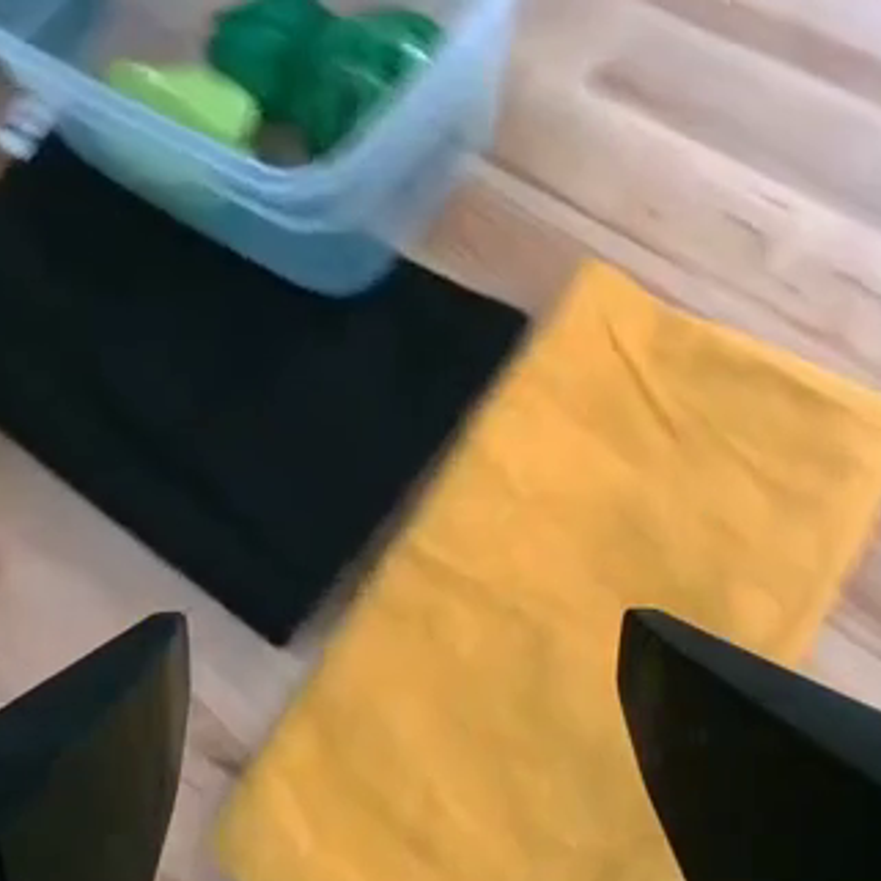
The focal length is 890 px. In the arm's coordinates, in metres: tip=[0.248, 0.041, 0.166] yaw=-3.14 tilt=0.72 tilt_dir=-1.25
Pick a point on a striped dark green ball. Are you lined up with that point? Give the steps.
Striped dark green ball: at (311, 56)
Going straight down, the gripper lands at: (520, 731)
Gap right in the picture ≈ -0.053 m
Gap up in the picture ≈ 0.219 m
Picture right, in the arm's axes = (cos(yaw), sin(yaw)) = (cos(-3.14), sin(-3.14)) = (-1.000, -0.002)
Picture up, in the arm's axes = (-sin(yaw), cos(yaw)) = (0.002, -1.000)
Move = gap right × picture right + gap up × picture up = -0.053 × (-1.000, -0.002) + 0.219 × (0.002, -1.000) = (0.053, -0.219) m
Target = tip + move = (0.248, 0.041) + (0.053, -0.219) = (0.301, -0.178) m
Length of the move = √(0.053² + (-0.219)²) = 0.225 m
Lined up (within 0.02 m)? 0.225 ≥ 0.02, so no
